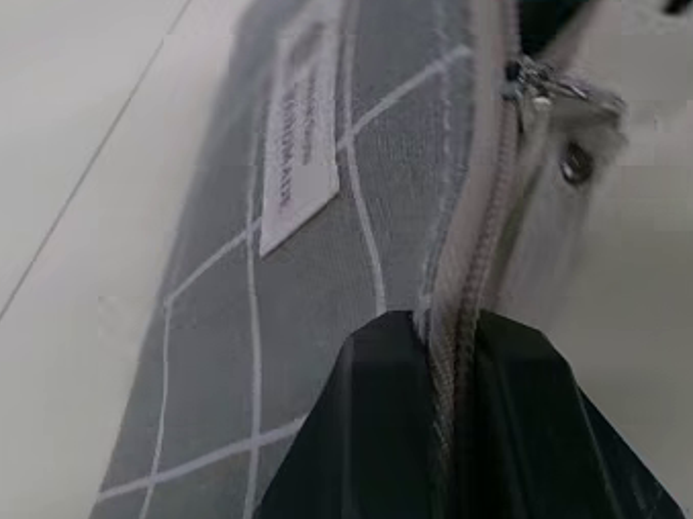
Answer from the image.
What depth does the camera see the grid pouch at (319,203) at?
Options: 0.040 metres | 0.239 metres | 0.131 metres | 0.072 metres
0.131 metres
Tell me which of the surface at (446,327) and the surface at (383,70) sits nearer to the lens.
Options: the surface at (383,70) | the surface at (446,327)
the surface at (446,327)
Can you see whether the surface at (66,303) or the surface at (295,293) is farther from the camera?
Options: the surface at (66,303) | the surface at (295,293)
the surface at (66,303)
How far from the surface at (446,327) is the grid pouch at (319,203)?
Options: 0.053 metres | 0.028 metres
0.053 metres
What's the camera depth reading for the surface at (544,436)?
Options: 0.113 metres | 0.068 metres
0.068 metres
